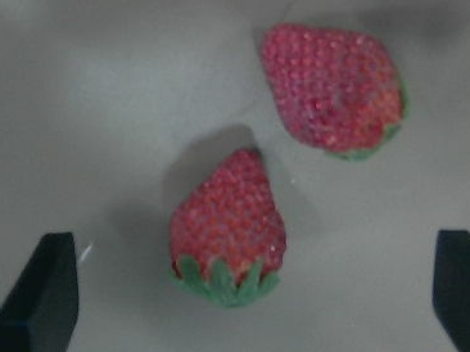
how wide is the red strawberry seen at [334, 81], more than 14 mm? yep
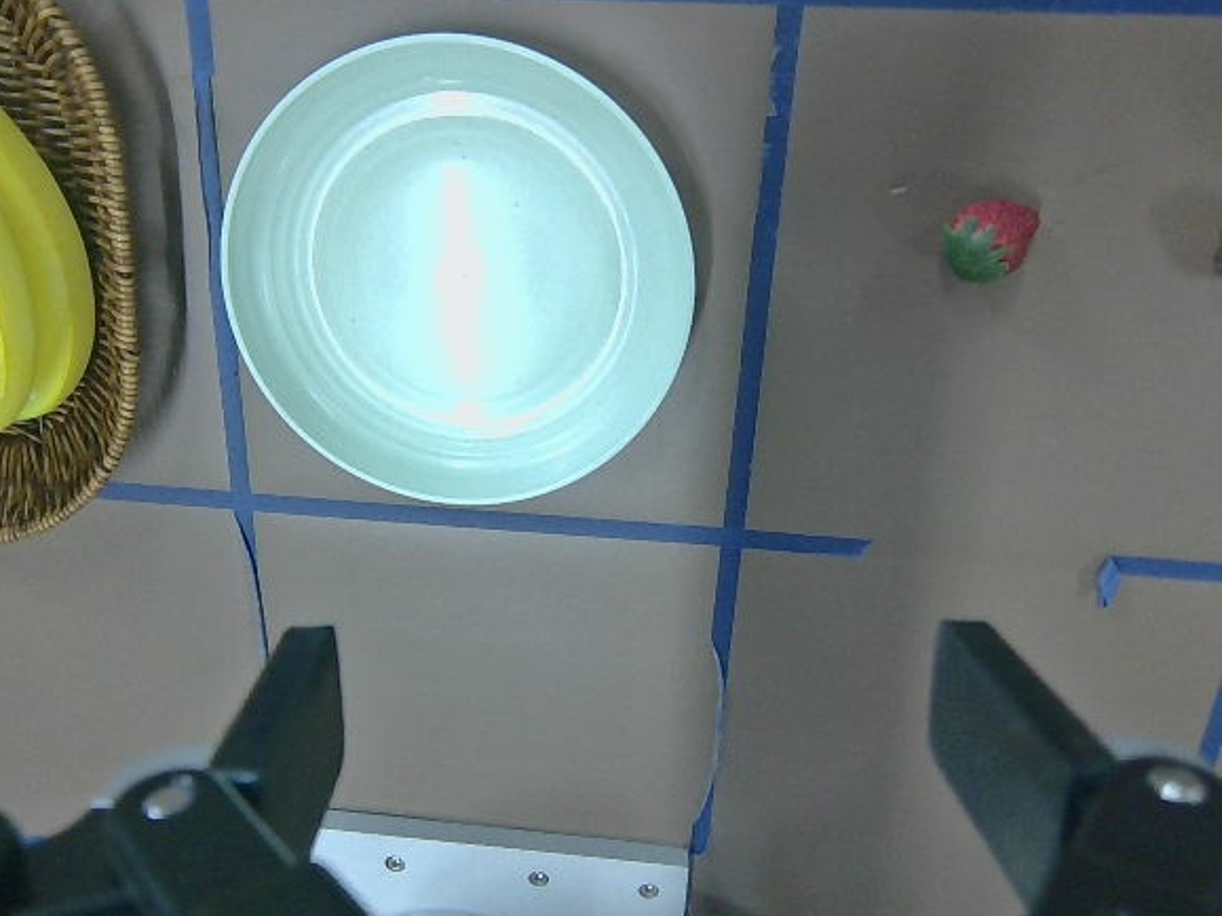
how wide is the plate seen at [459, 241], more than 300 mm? nope
